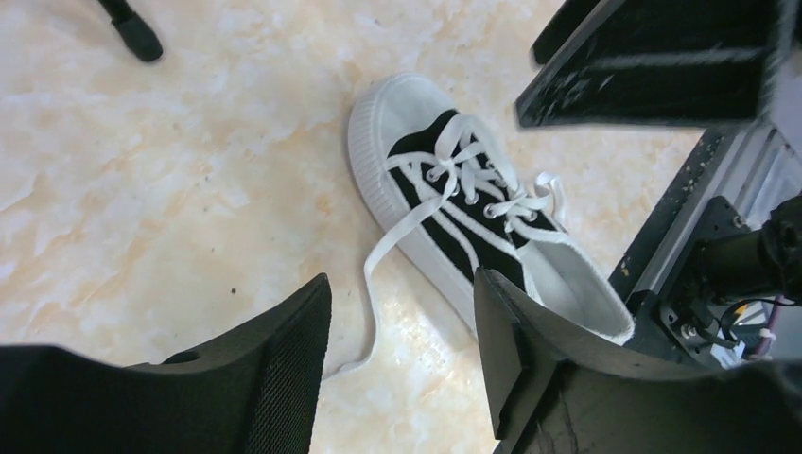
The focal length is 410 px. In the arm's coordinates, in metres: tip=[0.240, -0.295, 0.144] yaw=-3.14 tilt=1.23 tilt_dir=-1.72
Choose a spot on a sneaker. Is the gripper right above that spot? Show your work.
Sneaker: at (458, 212)
Spot straight below the gripper: (330, 318)
Error right in the picture ≈ 0.065 m
Error up in the picture ≈ 0.063 m
Picture right, in the arm's axes = (cos(yaw), sin(yaw)) = (cos(-3.14), sin(-3.14)) = (-1.000, -0.002)
Picture up, in the arm's axes = (-sin(yaw), cos(yaw)) = (0.002, -1.000)
Move = error right · picture right + error up · picture up = 0.065 · (-1.000, -0.002) + 0.063 · (0.002, -1.000) = (-0.065, -0.063) m
Target = tip + move = (0.240, -0.295) + (-0.065, -0.063) = (0.175, -0.358) m
Length of the move = √((-0.065)² + (-0.063)²) = 0.091 m
Lined up (within 0.02 m)? 0.091 ≥ 0.02, so no
